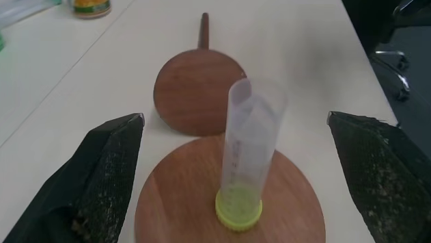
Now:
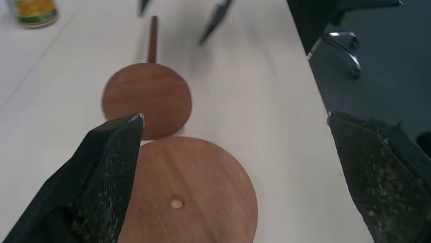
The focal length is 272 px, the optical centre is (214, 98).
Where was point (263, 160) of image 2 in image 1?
[326, 171]
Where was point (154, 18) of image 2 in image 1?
[205, 14]
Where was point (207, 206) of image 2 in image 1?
[265, 215]
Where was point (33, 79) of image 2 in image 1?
[82, 66]
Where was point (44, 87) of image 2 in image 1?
[93, 74]
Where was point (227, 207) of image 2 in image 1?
[288, 220]
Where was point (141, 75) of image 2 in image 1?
[199, 62]
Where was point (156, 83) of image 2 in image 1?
[214, 72]
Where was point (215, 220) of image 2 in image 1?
[274, 233]
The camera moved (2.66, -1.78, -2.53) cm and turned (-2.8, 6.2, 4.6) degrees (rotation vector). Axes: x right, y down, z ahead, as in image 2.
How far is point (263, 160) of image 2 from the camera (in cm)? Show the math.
Match in image 1: (326, 171)
Lens distortion: small
Without the rotation = (326, 171) rotated by (2.8, -6.2, -4.6) degrees = (297, 147)
Disparity in x = 297 - 263 = 34 px
Pixels from centre = 297 - 214 = 83 px
Depth = (focal length * move right - pixels from centre * move ahead) / disparity = (272 * 2.66 - 83 * (-2.53)) / 34 = (723.52 - (-209.99)) / 34 = 933.51 / 34 = 27.5 cm
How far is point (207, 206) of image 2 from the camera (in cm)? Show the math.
Match in image 1: (265, 215)
Lens distortion: small
Without the rotation = (265, 215) rotated by (2.8, -6.2, -4.6) degrees = (243, 195)
Disparity in x = 243 - 207 = 36 px
Pixels from centre = 243 - 214 = 29 px
Depth = (focal length * move right - pixels from centre * move ahead) / disparity = (272 * 2.66 - 29 * (-2.53)) / 36 = (723.52 - (-73.37)) / 36 = 796.89 / 36 = 22.1 cm
